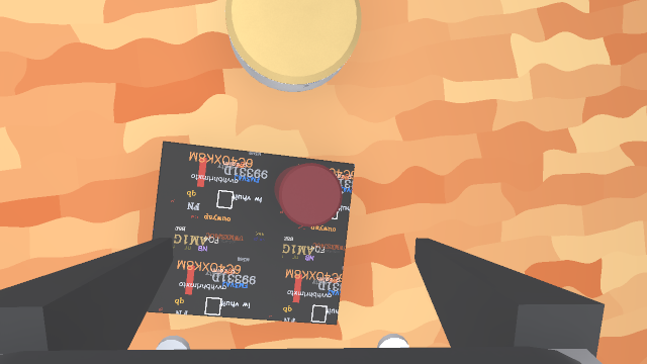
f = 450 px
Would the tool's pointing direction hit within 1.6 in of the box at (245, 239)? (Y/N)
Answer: N
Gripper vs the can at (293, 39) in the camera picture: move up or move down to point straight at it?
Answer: up
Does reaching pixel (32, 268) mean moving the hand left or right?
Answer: left
